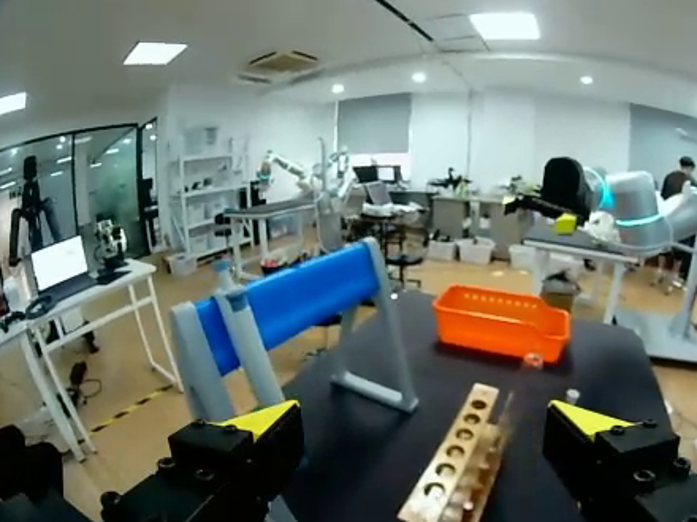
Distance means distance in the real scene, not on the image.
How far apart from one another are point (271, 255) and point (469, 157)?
3.660 m

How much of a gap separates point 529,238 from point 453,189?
112.26 inches

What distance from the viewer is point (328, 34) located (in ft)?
9.658

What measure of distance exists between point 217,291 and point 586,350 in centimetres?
72.8

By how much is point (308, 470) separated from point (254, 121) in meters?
5.477

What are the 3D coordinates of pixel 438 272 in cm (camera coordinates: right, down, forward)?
(94.3, 12.4, 346.9)

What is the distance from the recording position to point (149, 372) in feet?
6.342

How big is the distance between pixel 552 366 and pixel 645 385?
21.3 centimetres

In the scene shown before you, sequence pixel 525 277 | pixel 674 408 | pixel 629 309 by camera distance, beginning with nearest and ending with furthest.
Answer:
pixel 674 408
pixel 629 309
pixel 525 277

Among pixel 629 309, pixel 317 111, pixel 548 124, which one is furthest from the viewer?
pixel 317 111

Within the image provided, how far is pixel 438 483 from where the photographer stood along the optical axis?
271 mm

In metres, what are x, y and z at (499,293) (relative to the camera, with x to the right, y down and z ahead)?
(0.353, 0.075, 0.730)

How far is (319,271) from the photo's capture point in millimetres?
390

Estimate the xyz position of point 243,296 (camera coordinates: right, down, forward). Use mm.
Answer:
(-91, 29, 277)

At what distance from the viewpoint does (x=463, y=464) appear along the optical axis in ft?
0.943

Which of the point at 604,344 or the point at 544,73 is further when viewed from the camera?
the point at 544,73

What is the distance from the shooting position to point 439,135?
5.276 meters

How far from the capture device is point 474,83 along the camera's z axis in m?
4.314

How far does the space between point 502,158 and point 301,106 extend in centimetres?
364.4

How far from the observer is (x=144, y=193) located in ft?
16.077

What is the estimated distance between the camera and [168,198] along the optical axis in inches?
170.83

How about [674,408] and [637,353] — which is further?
[674,408]

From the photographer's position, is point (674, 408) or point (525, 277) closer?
point (674, 408)
